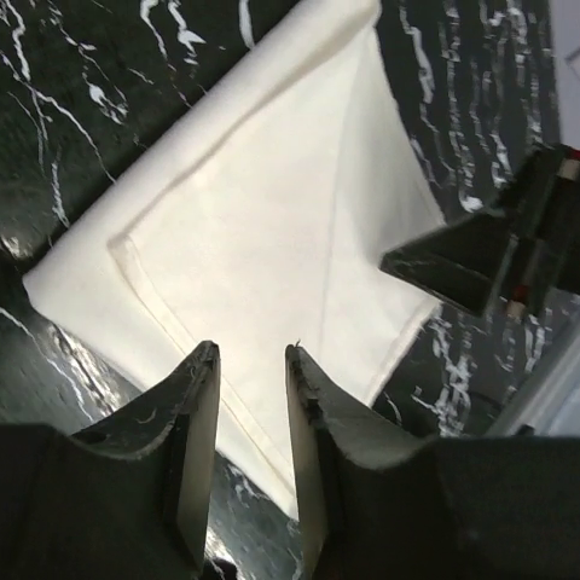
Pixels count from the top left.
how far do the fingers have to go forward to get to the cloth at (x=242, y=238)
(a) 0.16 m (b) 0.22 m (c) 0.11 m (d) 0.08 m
(c) 0.11 m
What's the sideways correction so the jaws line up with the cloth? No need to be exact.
left 0.01 m
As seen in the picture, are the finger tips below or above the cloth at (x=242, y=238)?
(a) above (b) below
(b) below
